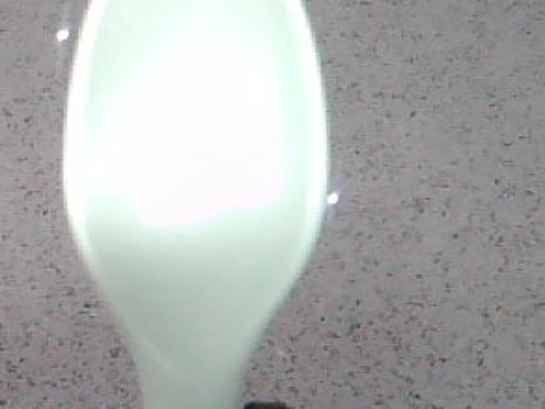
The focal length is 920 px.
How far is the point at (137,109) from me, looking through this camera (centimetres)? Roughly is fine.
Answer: The camera is 11 centimetres from the point at (137,109).
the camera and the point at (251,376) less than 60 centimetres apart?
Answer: Yes
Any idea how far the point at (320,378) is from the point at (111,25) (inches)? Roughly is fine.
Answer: The distance is about 13 inches.
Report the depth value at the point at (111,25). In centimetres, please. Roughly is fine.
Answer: 11 centimetres, roughly.
